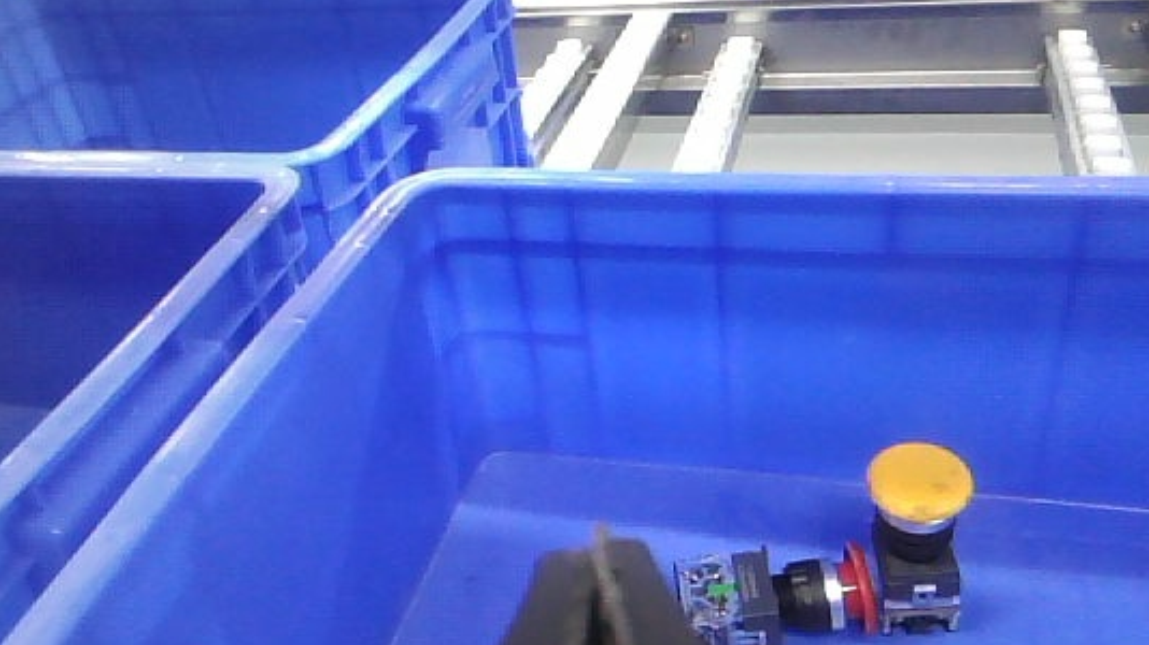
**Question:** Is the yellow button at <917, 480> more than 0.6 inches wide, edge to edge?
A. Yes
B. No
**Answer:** A

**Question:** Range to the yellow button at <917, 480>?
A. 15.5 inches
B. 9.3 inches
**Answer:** A

